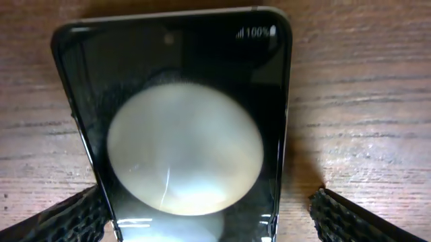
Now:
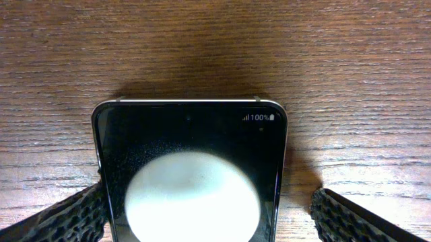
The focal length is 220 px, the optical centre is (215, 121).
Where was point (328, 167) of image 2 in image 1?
[354, 104]
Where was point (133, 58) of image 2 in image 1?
out of view
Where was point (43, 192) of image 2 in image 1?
[27, 141]
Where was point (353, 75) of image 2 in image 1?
out of view
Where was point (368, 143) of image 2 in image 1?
[406, 73]
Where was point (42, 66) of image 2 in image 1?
out of view
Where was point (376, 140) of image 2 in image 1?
[416, 69]
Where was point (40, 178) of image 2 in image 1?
[22, 124]
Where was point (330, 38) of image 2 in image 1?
out of view
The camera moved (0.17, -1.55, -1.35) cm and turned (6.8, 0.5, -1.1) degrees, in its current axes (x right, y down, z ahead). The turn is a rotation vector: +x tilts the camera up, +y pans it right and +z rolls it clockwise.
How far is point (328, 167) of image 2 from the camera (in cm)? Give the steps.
Same point in image 1: (354, 104)
Lens distortion: small
With the camera's turn undone = (354, 104) rotated by (-6.8, -0.5, 1.1) degrees = (351, 133)
Shift in y = 133 − 167 = -34 px
Pixels from centre = 133 − 121 = 12 px
Depth = (focal length × move down − pixels from centre × move ahead) ÷ shift = (220 × (-1.55) − 12 × (-1.35)) ÷ (-34) = (-341 − (-16.2)) ÷ (-34) = -324.8 ÷ (-34) = 9.6 cm
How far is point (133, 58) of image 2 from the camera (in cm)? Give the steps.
Same point in image 1: out of view, so can't triangulate
Depth by eye ≈ 8.1 cm
